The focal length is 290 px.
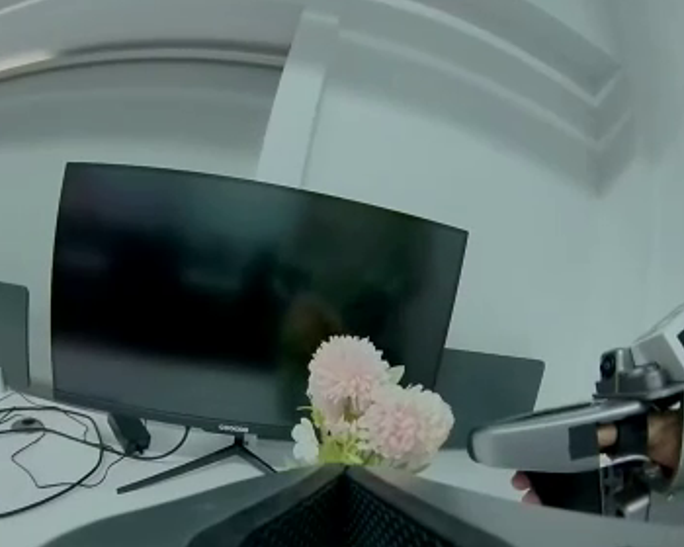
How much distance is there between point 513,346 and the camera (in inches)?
28.03

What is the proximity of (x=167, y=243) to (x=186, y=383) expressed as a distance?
19.6 cm

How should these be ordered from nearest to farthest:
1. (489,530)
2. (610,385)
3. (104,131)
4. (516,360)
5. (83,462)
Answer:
(489,530) → (610,385) → (83,462) → (516,360) → (104,131)

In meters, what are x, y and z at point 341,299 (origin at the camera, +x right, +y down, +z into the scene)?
(-0.001, 0.036, 0.406)

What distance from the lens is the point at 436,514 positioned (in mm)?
55

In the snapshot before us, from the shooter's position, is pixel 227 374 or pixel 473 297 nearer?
pixel 227 374

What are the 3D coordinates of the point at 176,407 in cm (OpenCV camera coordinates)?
(-24.2, 18.7, 36.4)

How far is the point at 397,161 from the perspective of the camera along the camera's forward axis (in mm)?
674

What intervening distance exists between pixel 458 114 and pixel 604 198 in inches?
23.18

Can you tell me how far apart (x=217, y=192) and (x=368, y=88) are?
50.0cm

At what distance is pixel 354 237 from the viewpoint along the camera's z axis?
0.409m

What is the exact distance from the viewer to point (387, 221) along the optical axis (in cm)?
41.9

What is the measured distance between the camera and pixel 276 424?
0.394m

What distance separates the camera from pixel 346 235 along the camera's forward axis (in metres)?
0.407

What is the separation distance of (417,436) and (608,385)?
152 millimetres

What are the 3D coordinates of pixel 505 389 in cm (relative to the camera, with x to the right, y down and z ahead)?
(39.7, 26.9, 61.8)

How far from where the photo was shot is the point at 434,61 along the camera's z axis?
70.5 cm

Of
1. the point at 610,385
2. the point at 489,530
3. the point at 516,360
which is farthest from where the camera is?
the point at 516,360

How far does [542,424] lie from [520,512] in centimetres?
10.6

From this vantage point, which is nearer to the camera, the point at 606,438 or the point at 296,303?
the point at 606,438

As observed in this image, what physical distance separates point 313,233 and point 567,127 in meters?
0.937

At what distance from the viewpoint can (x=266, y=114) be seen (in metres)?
0.805
